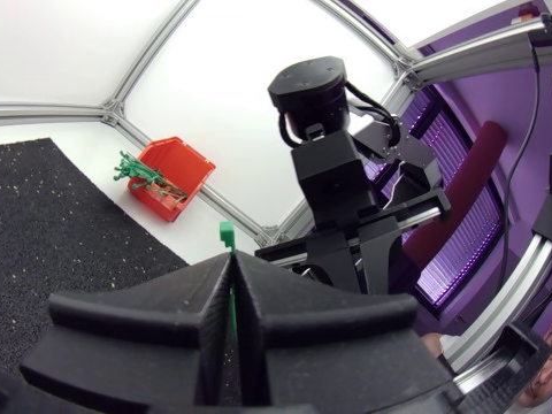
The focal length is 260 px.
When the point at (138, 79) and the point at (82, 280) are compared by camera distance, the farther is the point at (138, 79).
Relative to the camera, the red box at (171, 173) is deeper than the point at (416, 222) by 498 mm.
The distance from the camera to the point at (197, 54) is 688 mm.
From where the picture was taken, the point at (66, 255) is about 254 mm away.
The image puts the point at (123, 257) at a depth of 342 mm.
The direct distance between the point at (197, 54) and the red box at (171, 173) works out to 388 mm.
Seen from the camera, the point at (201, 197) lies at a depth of 781 mm.
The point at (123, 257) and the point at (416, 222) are 378 mm apart.
